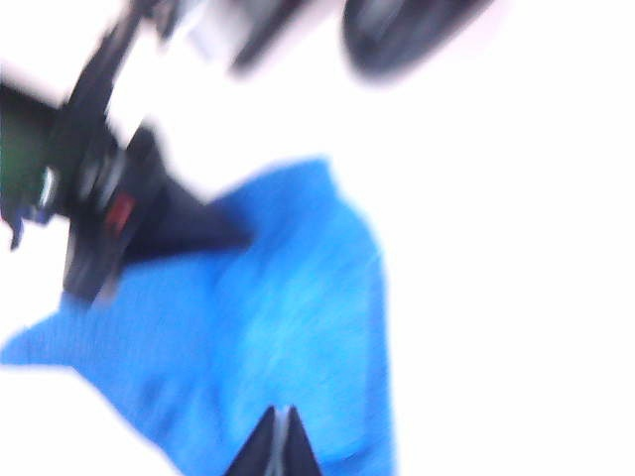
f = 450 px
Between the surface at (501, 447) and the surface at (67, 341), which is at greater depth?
The surface at (67, 341).
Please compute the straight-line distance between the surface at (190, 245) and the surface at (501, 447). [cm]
Approximately 19.2 cm.
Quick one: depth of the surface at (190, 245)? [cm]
Approximately 23.1 cm.
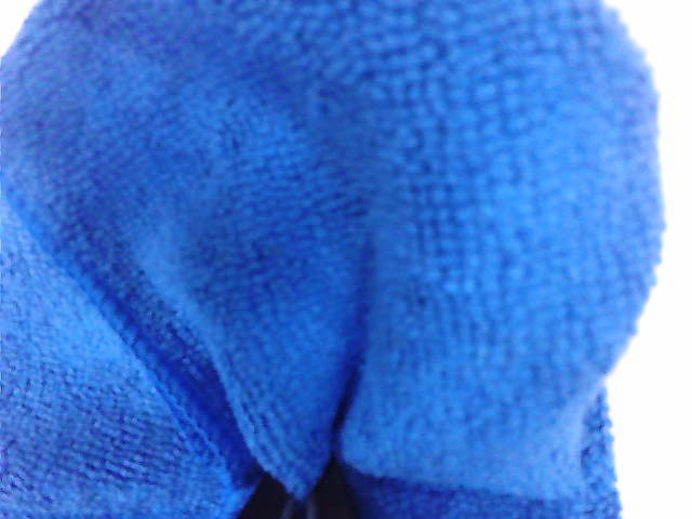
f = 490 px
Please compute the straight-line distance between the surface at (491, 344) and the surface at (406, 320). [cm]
Approximately 1.2 cm.
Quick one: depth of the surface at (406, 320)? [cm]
Approximately 6.8 cm.
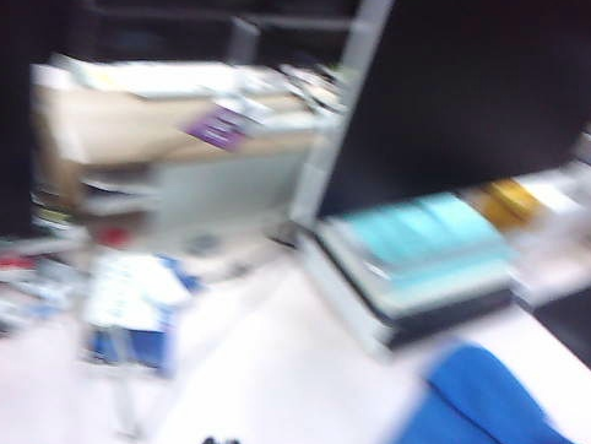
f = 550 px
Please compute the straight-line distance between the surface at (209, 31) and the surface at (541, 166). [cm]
Approximately 53.4 cm.
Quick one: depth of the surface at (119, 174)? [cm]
Approximately 76.2 cm.
